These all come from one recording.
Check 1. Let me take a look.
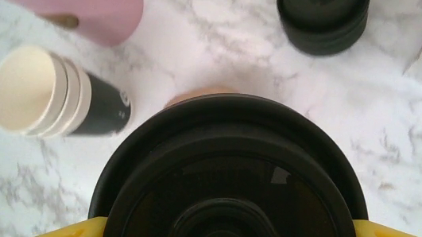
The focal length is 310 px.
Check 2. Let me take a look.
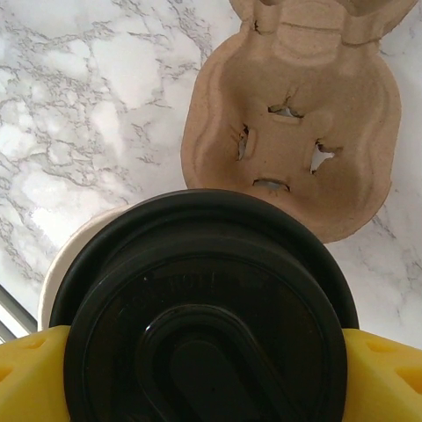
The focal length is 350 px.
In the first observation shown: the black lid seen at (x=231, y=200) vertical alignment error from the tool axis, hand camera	0.7 in up
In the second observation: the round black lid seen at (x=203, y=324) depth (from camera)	3.1 in
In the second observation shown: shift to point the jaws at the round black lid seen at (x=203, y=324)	0.0 in left and 0.6 in up
